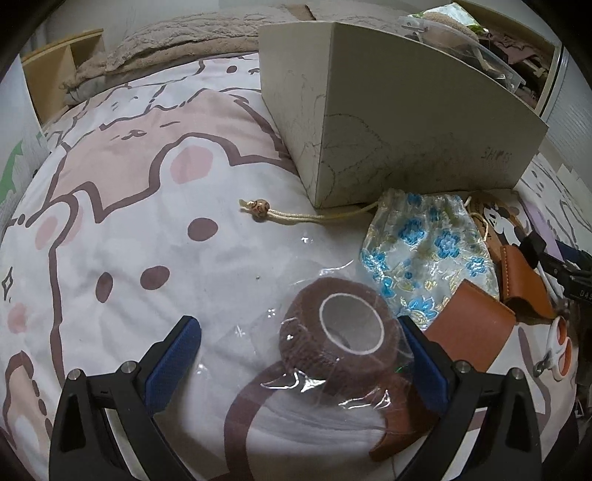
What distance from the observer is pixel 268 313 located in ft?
0.360

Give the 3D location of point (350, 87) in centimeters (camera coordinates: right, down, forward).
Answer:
(2.6, -7.5, 8.1)

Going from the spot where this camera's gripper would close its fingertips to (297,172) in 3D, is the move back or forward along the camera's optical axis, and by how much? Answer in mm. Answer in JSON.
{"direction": "forward", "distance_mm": 38}

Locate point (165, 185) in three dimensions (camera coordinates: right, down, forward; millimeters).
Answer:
(-105, -56, 158)

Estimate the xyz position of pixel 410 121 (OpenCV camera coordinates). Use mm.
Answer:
(65, -74, 99)

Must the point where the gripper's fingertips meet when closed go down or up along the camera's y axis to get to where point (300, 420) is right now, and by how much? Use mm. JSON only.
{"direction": "down", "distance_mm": 40}

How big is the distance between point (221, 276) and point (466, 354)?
0.442 ft

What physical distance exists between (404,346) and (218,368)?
8.4 cm

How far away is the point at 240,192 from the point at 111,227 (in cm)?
10.6

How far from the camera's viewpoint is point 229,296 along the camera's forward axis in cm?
11.3

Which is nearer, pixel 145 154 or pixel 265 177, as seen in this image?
pixel 265 177

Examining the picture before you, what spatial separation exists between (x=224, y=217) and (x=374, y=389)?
130 millimetres

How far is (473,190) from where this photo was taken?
16.3cm

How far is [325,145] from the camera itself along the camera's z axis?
0.355 feet

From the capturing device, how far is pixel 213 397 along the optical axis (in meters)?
0.084

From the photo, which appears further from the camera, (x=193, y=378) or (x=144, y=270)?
(x=144, y=270)

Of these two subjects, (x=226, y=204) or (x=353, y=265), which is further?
(x=226, y=204)

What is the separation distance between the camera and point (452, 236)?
0.410ft

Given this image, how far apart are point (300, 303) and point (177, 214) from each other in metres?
0.109

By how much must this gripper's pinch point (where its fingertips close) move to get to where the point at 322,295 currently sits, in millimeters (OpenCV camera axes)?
(12, -18, -38)

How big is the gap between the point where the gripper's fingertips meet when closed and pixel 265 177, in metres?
0.100

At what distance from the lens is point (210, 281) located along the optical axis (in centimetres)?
11.7

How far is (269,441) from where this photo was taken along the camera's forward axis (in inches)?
2.93

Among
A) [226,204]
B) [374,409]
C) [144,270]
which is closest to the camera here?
[374,409]

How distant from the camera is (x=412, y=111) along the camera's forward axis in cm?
9.4

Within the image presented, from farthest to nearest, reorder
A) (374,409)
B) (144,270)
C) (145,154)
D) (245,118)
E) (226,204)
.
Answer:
(245,118) → (145,154) → (226,204) → (144,270) → (374,409)

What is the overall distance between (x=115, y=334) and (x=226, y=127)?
218mm
